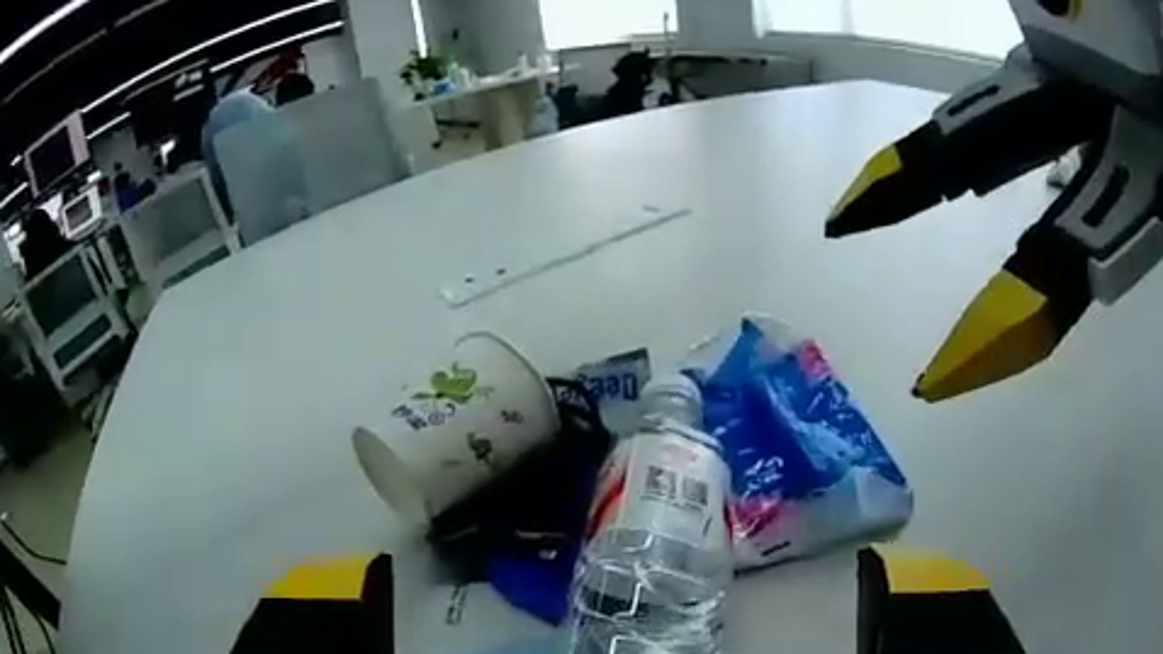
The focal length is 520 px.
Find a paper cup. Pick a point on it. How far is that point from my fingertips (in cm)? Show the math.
Where the fingertips would meet: pixel (599, 539), depth ≈ 12.4 cm
Paper cup: pixel (475, 412), depth ≈ 21.8 cm
Forward = object depth - fingertip depth = 21.8 - 12.4 = 9.4 cm
Right of the fingertips ≈ -5.6 cm
Down from the fingertips ≈ -2.0 cm
Total distance = √(forward² + right² + down²) = √(9.4² + (-5.6)² + (-2.0)²) = 11.1 cm
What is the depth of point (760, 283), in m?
0.419
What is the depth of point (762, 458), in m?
0.231
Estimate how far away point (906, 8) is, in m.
1.748
